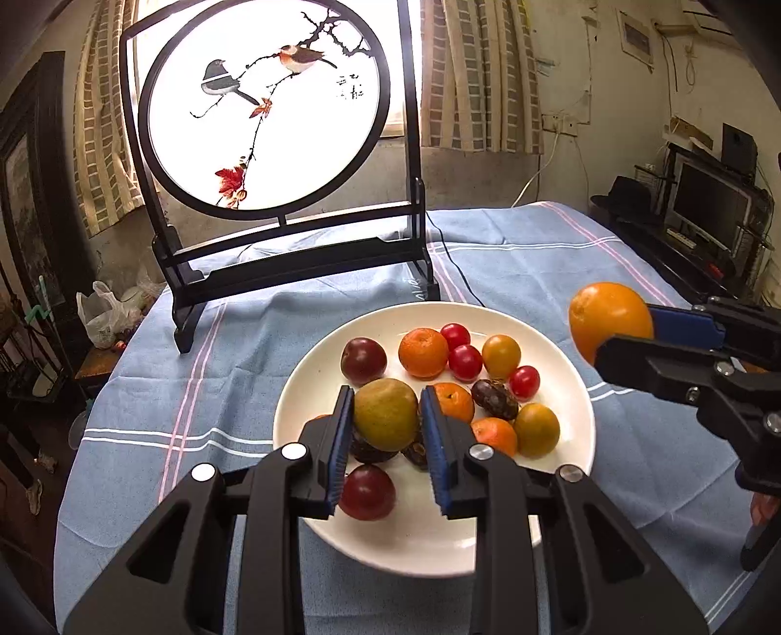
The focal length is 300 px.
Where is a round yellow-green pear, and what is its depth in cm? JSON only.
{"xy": [386, 414], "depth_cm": 10.4}
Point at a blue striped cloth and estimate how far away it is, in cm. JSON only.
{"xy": [513, 264], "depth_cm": 43.2}
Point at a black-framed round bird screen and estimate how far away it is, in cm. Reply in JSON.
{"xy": [264, 105], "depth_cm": 24.9}
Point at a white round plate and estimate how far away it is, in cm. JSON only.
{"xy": [313, 391], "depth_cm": 25.4}
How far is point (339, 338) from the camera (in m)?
0.289
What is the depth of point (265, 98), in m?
0.245
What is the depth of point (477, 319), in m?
0.300
